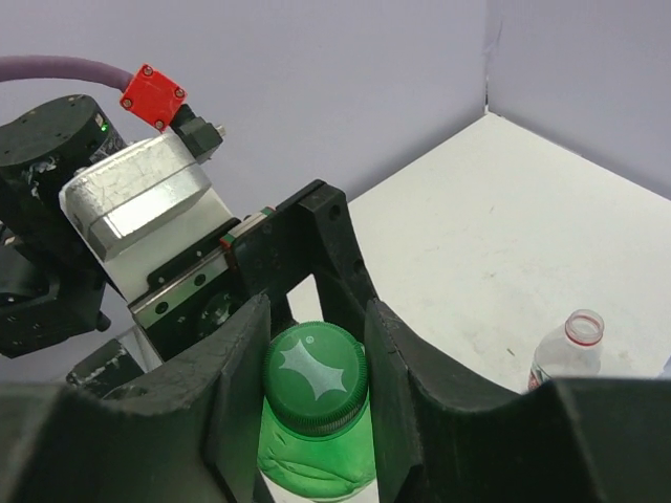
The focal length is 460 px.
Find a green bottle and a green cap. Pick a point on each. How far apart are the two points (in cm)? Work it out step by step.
Green bottle: at (315, 444), depth ≈ 12.6 cm
Green cap: at (315, 362), depth ≈ 12.0 cm
Gap across the image ≈ 2.5 cm
Depth gap = 12.6 - 12.0 = 0.6 cm
Total distance = √(gap across the image² + depth gap²) = √(2.5² + 0.6²) = 2.6 cm
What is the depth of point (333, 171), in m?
0.797
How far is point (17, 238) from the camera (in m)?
0.239
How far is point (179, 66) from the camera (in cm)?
56.8
